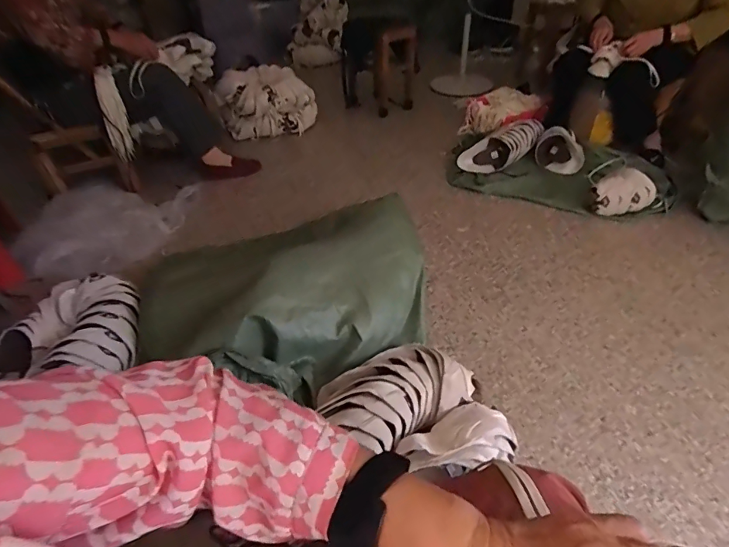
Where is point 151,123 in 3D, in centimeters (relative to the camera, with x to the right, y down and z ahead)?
(-71.0, -50.0, 144.9)

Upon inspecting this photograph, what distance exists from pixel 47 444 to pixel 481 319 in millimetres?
1046

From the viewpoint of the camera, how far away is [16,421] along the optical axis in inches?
7.93

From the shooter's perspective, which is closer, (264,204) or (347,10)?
(264,204)

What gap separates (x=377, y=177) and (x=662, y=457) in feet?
3.803

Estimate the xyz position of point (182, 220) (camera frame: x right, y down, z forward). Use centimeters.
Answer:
(-60.8, -17.7, 145.2)

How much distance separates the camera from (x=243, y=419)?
0.950ft

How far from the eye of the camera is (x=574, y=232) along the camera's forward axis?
1.404 m

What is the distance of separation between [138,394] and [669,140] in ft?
7.330

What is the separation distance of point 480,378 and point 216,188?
3.458ft

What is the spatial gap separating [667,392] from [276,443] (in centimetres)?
100.8

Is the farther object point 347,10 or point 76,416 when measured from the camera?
point 347,10

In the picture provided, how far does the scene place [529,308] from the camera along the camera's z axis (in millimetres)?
1164

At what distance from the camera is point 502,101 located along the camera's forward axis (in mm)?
1925

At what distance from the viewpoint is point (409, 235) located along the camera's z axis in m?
1.017

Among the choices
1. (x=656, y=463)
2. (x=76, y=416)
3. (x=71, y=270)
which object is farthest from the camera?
(x=71, y=270)

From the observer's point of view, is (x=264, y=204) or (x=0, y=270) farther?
(x=264, y=204)

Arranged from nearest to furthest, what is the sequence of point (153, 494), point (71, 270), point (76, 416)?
point (76, 416)
point (153, 494)
point (71, 270)

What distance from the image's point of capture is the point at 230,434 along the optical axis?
0.283m

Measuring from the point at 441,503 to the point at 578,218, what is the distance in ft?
4.653

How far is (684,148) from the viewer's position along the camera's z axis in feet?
5.916

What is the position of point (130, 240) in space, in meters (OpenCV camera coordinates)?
(-0.755, -0.105, 1.407)

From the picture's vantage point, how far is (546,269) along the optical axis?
1284 mm
